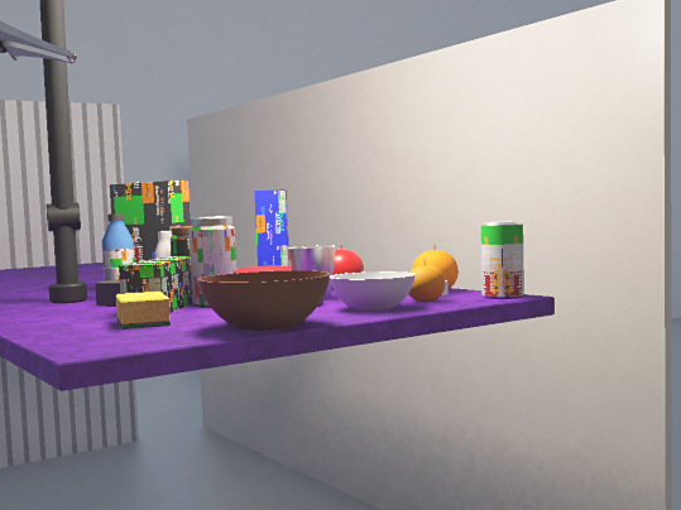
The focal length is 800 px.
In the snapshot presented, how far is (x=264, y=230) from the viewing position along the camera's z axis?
1.783 m

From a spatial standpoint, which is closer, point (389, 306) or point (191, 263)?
point (389, 306)

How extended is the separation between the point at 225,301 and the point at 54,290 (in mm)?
589

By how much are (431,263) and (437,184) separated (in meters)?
0.557

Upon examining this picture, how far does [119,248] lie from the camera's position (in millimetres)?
1470

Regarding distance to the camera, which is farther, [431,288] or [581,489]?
[581,489]

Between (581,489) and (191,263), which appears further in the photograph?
(581,489)

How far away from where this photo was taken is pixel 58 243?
146.5 centimetres

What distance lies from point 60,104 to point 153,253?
1.090 ft

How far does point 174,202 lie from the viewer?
5.093 feet

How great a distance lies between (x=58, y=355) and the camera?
900 millimetres

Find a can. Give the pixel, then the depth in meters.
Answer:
(502, 260), 1.285 meters

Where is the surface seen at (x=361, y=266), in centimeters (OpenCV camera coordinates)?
(4.0, 2.3, 150.2)

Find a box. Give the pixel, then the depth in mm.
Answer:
[272,227], 1783 mm

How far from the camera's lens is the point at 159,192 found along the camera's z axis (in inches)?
61.05

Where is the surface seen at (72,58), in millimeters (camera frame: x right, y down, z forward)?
(-365, -268, 1083)

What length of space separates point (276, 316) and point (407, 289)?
258 mm

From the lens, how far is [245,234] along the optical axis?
2.687 m

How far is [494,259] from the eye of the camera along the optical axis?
1289 millimetres

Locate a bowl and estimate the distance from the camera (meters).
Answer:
(373, 289), 1.166 meters

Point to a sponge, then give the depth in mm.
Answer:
(143, 309), 1099 mm
